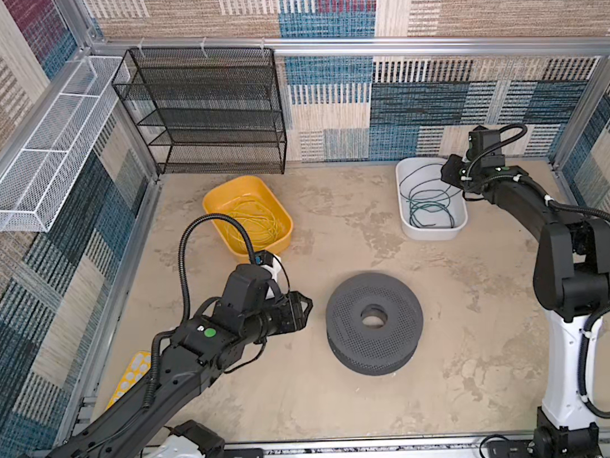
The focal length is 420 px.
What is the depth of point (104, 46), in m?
0.944
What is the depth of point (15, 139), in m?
0.730
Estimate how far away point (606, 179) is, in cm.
107.1
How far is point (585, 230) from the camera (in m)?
0.615
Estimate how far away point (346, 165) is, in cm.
126.5
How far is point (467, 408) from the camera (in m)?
0.814
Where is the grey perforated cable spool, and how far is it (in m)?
(366, 350), 0.813 m
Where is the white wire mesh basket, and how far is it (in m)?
(30, 193), 0.717 m
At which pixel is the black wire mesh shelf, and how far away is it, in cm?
(197, 111), 112.6 cm
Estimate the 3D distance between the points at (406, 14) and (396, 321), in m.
0.666
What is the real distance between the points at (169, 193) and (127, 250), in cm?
18.6
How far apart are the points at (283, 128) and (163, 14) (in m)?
0.378
